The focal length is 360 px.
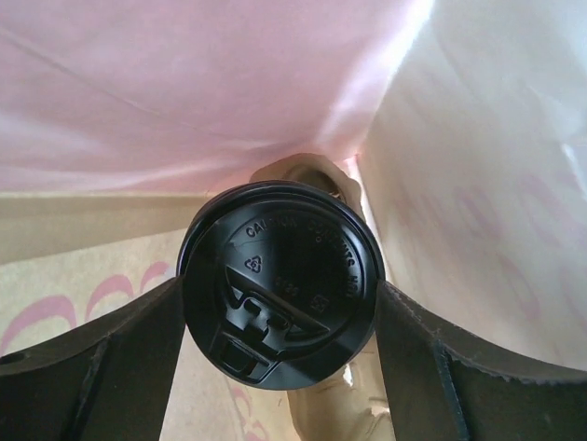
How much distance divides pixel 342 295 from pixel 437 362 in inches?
2.52

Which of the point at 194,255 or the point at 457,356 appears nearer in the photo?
the point at 457,356

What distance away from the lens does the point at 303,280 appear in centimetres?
14.2

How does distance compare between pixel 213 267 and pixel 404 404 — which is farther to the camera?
pixel 213 267

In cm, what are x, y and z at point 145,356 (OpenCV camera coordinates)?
(-4.1, 3.8, 10.1)

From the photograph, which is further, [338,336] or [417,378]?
[338,336]

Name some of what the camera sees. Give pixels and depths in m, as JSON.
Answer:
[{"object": "round black lid", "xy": [279, 282], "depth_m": 0.143}]

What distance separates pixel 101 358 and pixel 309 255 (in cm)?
8.1

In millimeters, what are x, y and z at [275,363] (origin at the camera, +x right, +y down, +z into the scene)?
(-7, 58, 147)

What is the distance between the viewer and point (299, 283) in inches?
5.60

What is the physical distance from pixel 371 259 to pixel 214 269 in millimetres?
61

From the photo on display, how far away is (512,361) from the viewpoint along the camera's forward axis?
69 millimetres

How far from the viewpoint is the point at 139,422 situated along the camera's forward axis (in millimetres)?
98

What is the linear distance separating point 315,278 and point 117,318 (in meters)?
0.07

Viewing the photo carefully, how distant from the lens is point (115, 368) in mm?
85

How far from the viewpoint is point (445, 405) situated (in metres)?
0.07

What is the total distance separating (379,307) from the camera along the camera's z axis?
12.8 cm

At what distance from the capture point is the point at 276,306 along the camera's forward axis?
14.3cm
